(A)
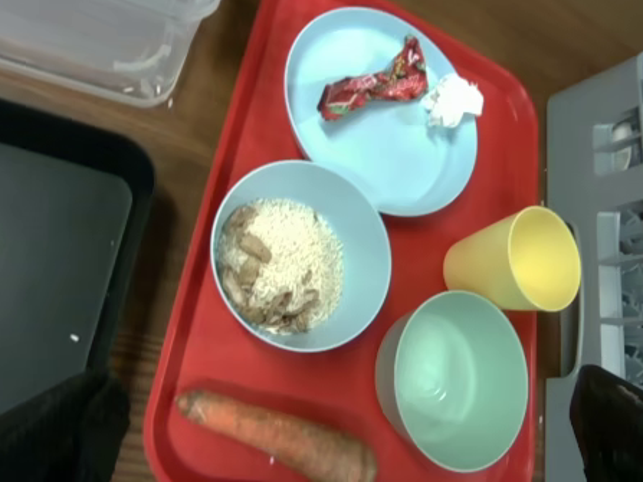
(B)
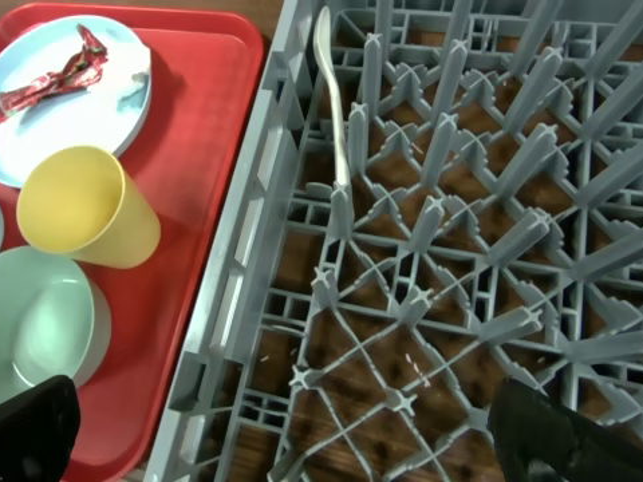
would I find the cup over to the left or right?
left
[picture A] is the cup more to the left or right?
right
